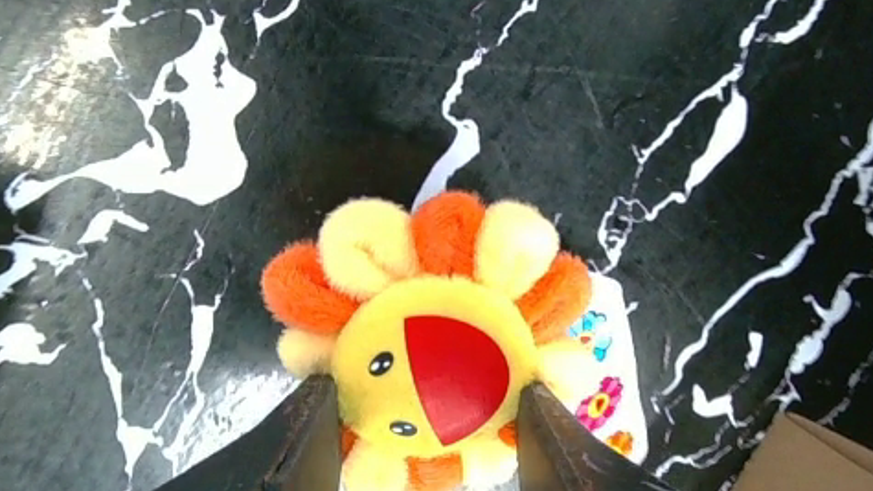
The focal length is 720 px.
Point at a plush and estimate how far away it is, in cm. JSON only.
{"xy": [438, 309], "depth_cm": 13.4}
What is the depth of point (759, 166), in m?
0.192
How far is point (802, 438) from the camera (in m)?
0.210
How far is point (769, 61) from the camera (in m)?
0.183
